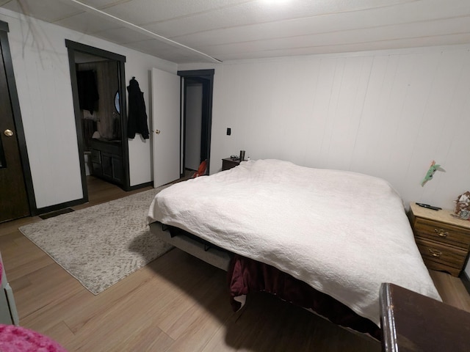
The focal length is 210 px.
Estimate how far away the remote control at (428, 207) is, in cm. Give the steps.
Opposite edges: (415, 203), (441, 209)
Actual span across the line of sight ~ 28.8 cm
Span in pixels = sqrt((441 - 415)**2 + (209 - 203)**2) = 27 px
Depth = focal length * actual span / span in pixels = 210 * 28.8 / 27 = 224.0 cm
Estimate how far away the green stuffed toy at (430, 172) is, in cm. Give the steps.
Opposite edges: (435, 161), (421, 186)
Actual span across the line of sight ~ 30.4 cm
Span in pixels = sqrt((435 - 421)**2 + (186 - 161)**2) = 29 px
Depth = focal length * actual span / span in pixels = 210 * 30.4 / 29 = 220.1 cm
